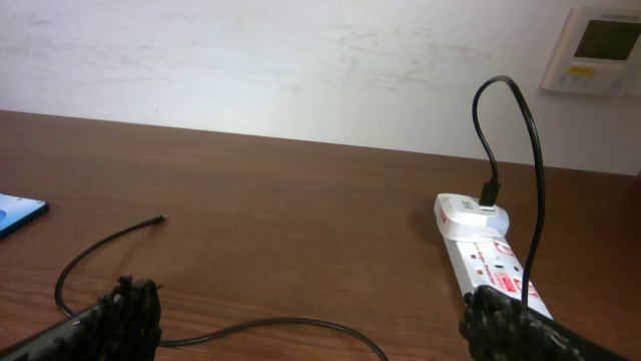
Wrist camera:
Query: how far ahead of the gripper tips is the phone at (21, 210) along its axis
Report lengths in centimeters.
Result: 24.9 cm
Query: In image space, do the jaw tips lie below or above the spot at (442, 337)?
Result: above
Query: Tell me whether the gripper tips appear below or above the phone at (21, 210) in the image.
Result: below
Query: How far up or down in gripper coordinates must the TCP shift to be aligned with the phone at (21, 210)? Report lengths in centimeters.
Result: down by 11.5 cm
